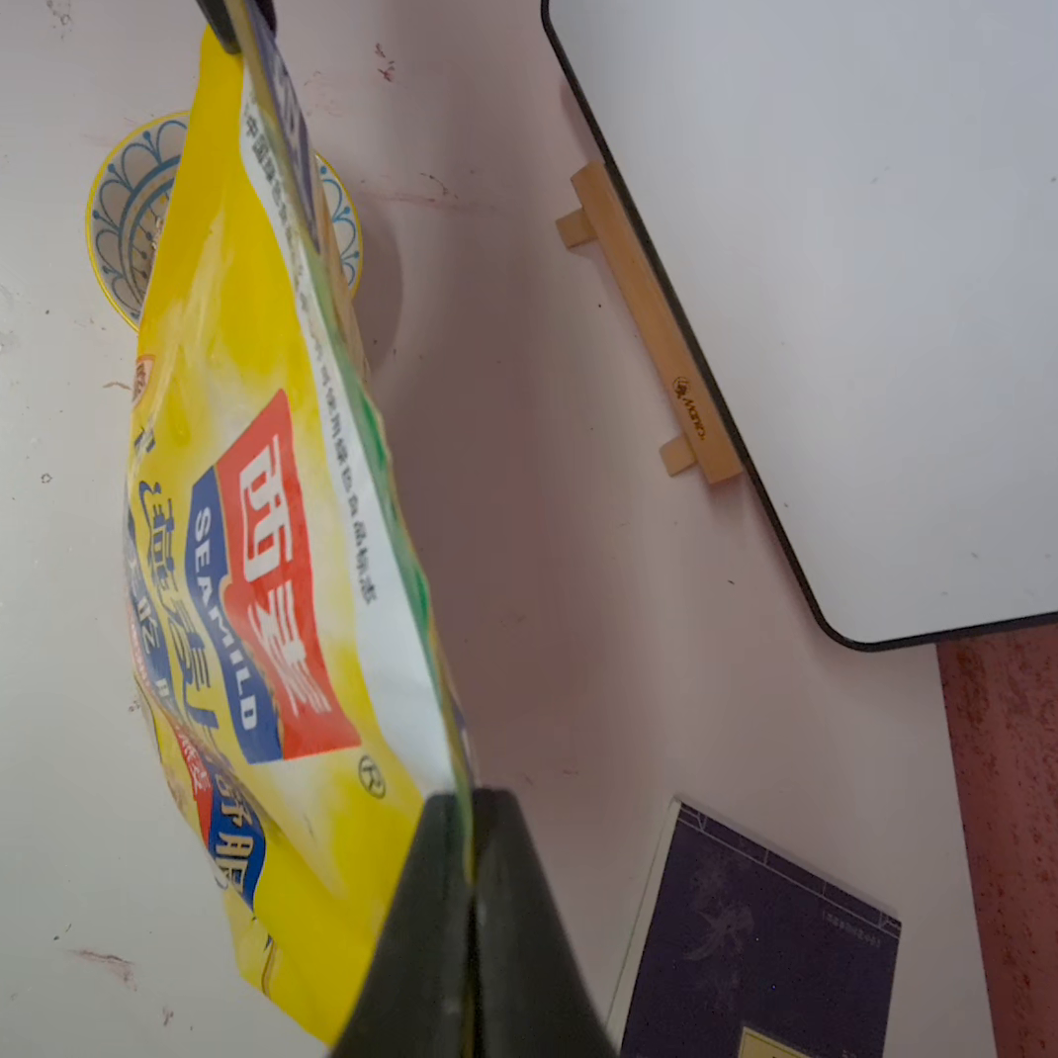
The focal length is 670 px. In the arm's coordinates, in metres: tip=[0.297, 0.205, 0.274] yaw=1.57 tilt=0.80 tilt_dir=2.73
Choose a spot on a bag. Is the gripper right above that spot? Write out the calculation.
Bag: pixel (245, 592)
Where the gripper would land: (262, 691)
Offset right in the image: about -0.029 m
Offset up in the image: about 0.033 m
Image right, in the arm's axes = (cos(yaw), sin(yaw)) = (cos(1.57), sin(1.57)) = (0.001, 1.000)
Image up, in the arm's axes = (-sin(yaw), cos(yaw)) = (-1.000, 0.001)
Move = offset right * image right + offset up * image up = -0.029 * (0.001, 1.000) + 0.033 * (-1.000, 0.001) = (-0.033, -0.029) m
Goal = tip + move = (0.297, 0.205) + (-0.033, -0.029) = (0.264, 0.176) m
Length of the move = sqrt((-0.033)^2 + (-0.029)^2) = 0.044 m
Lined up (within 0.02 m)? 0.044 >= 0.02, so no
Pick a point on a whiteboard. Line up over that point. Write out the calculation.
Whiteboard: pixel (1014, 232)
Where the gripper would land: (262, 691)
Offset right in the image: about 0.292 m
Offset up in the image: about 0.194 m
Image right, in the arm's axes = (cos(yaw), sin(yaw)) = (cos(1.57), sin(1.57)) = (0.001, 1.000)
Image up, in the arm's axes = (-sin(yaw), cos(yaw)) = (-1.000, 0.001)
Move = offset right * image right + offset up * image up = 0.292 * (0.001, 1.000) + 0.194 * (-1.000, 0.001) = (-0.194, 0.292) m
Goal = tip + move = (0.297, 0.205) + (-0.194, 0.292) = (0.103, 0.497) m
Length of the move = sqrt((-0.194)^2 + 0.292^2) = 0.351 m
Already lined up (within 0.02 m)? 0.351 >= 0.02, so no
